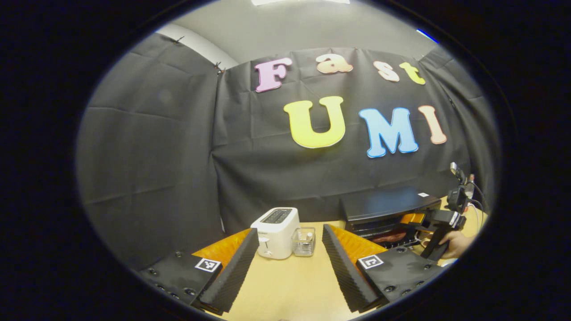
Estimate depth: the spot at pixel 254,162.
~833 mm
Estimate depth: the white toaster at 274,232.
~411 mm
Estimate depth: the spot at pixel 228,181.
~838 mm
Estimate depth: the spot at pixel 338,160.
~743 mm
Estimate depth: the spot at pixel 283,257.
~431 mm
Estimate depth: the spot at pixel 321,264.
~374 mm
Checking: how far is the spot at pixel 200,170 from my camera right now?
~711 mm
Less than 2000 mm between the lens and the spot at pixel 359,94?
Yep
